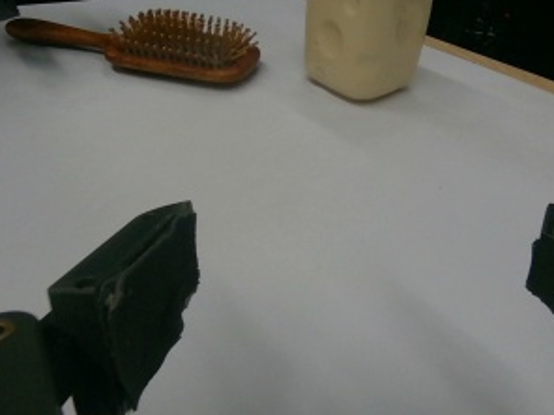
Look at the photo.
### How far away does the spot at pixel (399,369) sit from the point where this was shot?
roughly 160 mm

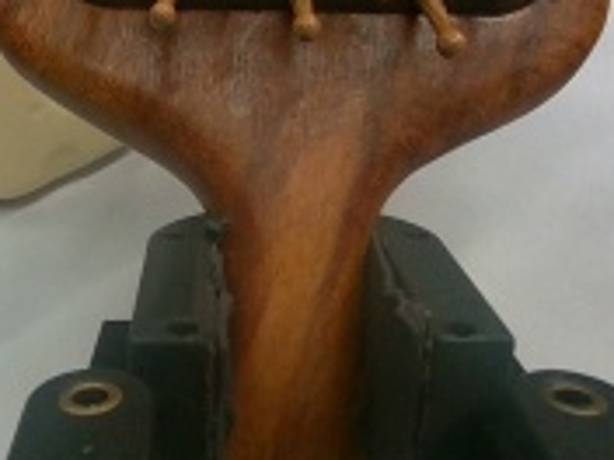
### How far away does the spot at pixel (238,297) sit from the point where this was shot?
roughly 84 mm

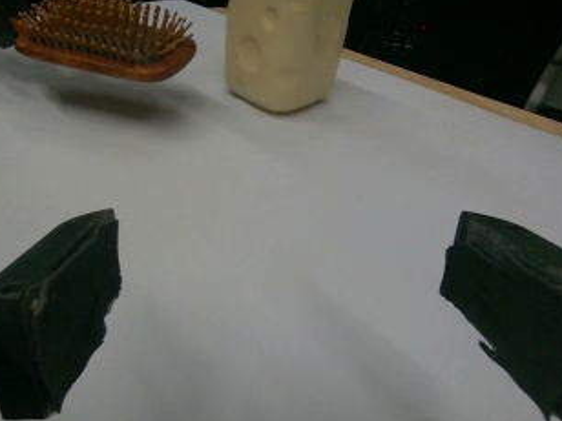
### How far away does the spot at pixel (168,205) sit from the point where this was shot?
roughly 235 mm

